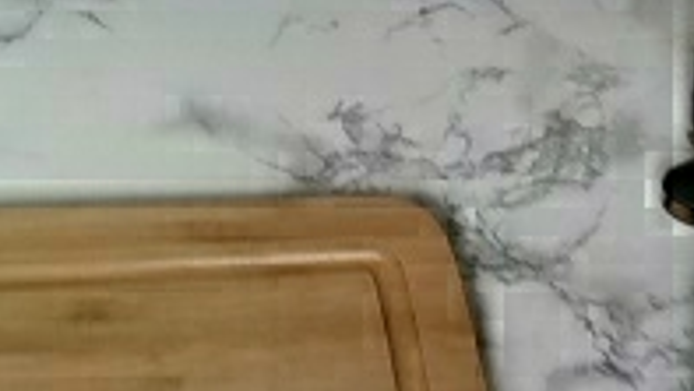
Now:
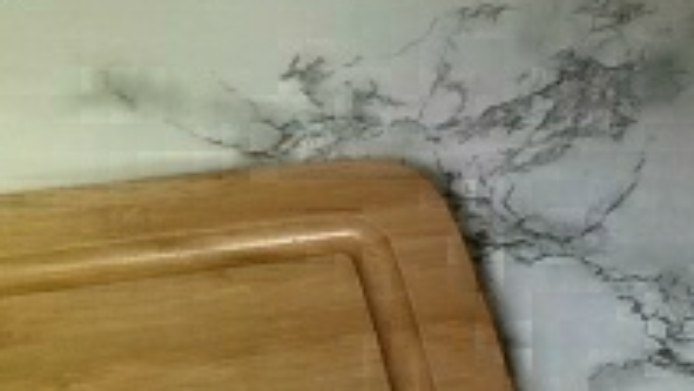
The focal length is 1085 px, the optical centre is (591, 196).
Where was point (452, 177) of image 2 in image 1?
[454, 209]
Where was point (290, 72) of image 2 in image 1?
[335, 113]
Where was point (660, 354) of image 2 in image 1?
[604, 364]
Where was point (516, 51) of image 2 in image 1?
[513, 108]
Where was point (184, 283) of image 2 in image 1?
[246, 285]
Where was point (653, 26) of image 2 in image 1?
[625, 96]
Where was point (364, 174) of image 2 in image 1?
[387, 209]
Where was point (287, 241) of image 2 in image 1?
[324, 258]
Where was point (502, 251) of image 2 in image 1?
[488, 272]
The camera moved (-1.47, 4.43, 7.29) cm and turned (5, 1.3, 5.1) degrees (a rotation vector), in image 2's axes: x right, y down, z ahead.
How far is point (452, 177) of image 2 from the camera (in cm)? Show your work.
Match in image 1: (454, 209)
Lens distortion: small
With the camera's turn undone = (454, 209) rotated by (-5, -1.3, -5.1) degrees = (434, 317)
Parallax in y = 317 - 177 = 140 px
Pixels from centre = 317 - 196 = 121 px
Depth = (focal length * move down - pixels from centre * move ahead) / parallax = (1085 * 4.43 - 121 * 7.29) / 140 = (4806.55 - 882.09) / 140 = 3924.46 / 140 = 28.0 cm
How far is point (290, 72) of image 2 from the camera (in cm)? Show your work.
Match in image 1: (335, 113)
Lens distortion: small
With the camera's turn undone = (335, 113) rotated by (-5, -1.3, -5.1) degrees = (307, 232)
Parallax in y = 232 - 72 = 160 px
Pixels from centre = 232 - 196 = 36 px
Depth = (focal length * move down - pixels from centre * move ahead) / parallax = (1085 * 4.43 - 36 * 7.29) / 160 = (4806.55 - 262.44) / 160 = 4544.11 / 160 = 28.4 cm
